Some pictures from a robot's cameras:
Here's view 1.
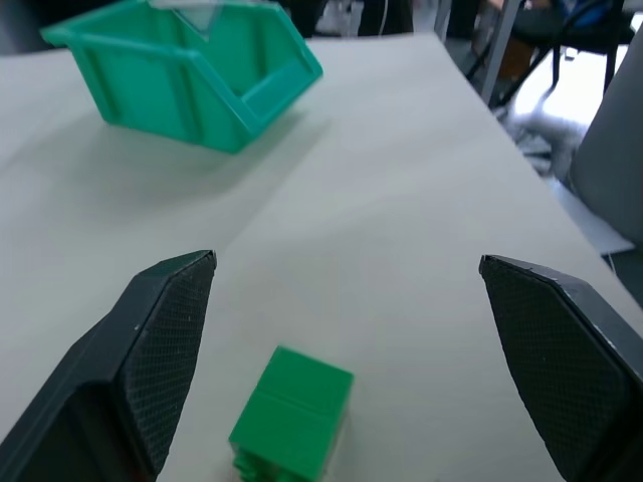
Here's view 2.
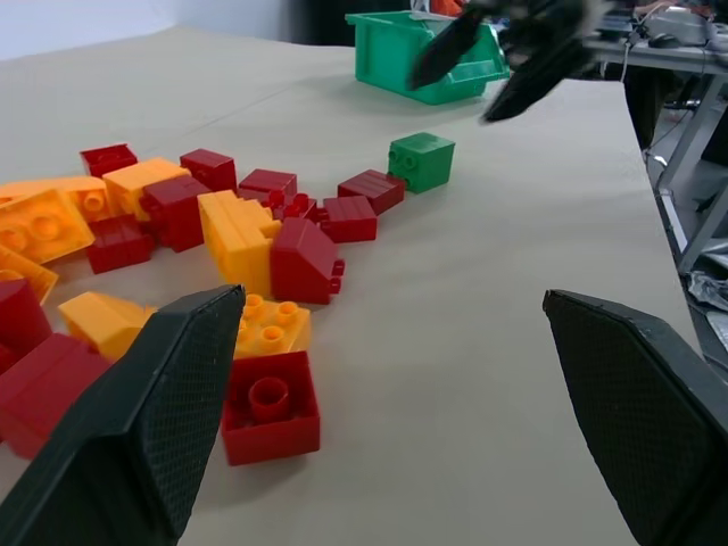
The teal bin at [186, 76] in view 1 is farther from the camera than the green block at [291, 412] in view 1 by 155 mm.
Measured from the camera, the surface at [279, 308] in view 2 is 173 mm away.
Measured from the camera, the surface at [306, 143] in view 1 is 316 mm away.
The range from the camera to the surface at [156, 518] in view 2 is 63 mm.
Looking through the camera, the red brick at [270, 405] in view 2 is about 139 mm away.
